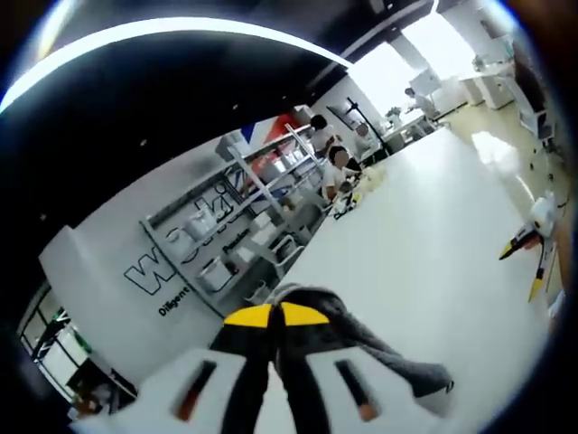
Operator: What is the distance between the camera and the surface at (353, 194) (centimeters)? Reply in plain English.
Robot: The distance between the lens and the surface at (353, 194) is 131.7 centimeters.
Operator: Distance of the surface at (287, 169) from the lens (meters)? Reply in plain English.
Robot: Seen from the camera, the surface at (287, 169) lies at a depth of 3.211 meters.
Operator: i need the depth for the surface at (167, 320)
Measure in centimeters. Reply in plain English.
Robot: From the lens, the surface at (167, 320) is about 185.8 centimeters away.
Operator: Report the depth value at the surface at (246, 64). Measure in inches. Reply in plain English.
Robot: The distance between the lens and the surface at (246, 64) is 88.1 inches.
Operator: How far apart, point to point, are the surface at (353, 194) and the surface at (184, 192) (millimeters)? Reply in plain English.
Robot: The real-world distance between the surface at (353, 194) and the surface at (184, 192) is approximately 1858 millimeters.
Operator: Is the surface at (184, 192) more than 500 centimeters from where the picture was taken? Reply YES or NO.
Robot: NO
